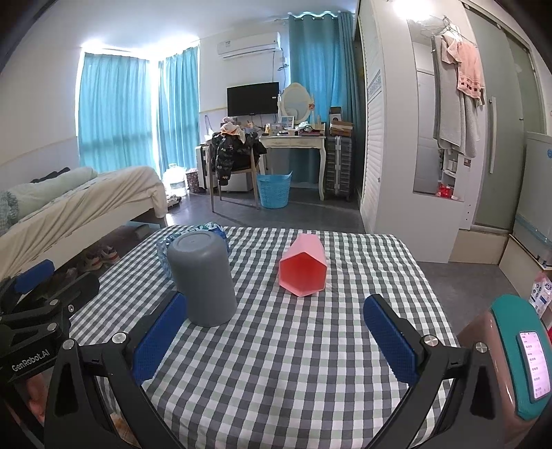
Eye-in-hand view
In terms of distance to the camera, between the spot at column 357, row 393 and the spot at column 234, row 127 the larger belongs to the spot at column 234, row 127.
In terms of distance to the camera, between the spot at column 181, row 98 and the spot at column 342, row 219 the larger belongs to the spot at column 181, row 98.
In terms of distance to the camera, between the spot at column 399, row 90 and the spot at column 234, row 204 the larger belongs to the spot at column 234, row 204.
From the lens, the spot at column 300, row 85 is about two hundred eleven centimetres away.
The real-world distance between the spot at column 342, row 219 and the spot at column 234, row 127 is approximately one hundred twenty-four centimetres.
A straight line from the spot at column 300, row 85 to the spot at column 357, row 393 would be two hundred seventy-five centimetres long.
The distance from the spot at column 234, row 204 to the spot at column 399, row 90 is one hundred eighty-six centimetres.
